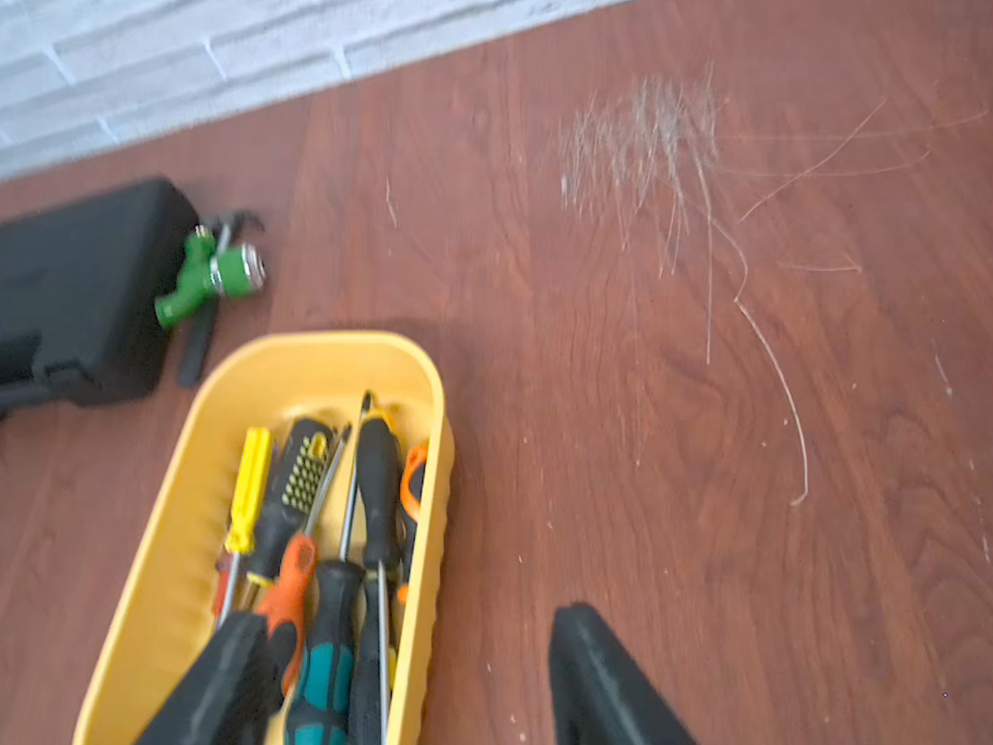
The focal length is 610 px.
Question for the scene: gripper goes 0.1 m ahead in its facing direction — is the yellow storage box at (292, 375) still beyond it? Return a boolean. true
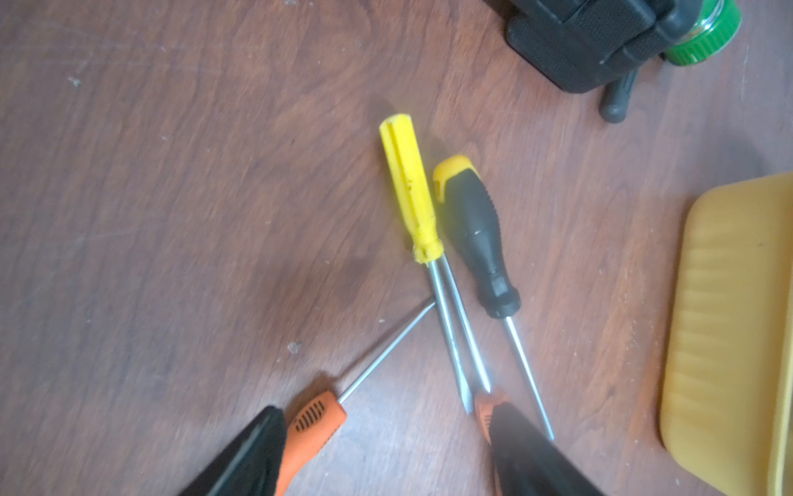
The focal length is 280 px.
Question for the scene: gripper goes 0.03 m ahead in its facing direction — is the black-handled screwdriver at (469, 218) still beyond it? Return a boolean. true
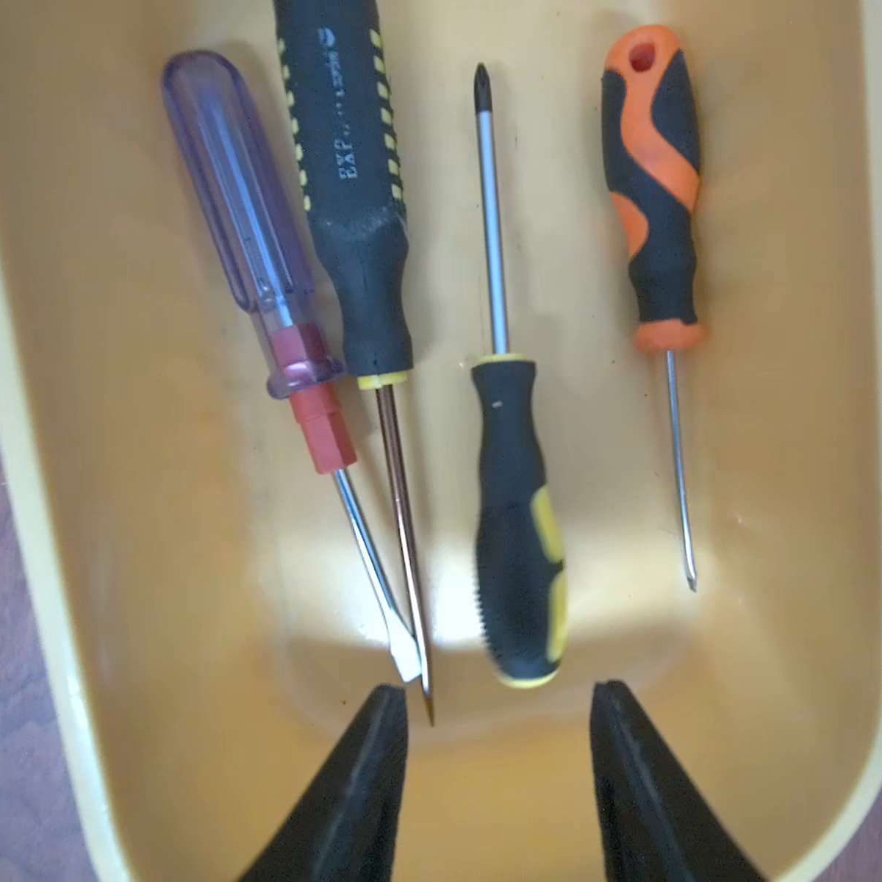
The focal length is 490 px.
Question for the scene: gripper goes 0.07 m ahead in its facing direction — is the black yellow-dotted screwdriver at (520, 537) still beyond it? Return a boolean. false
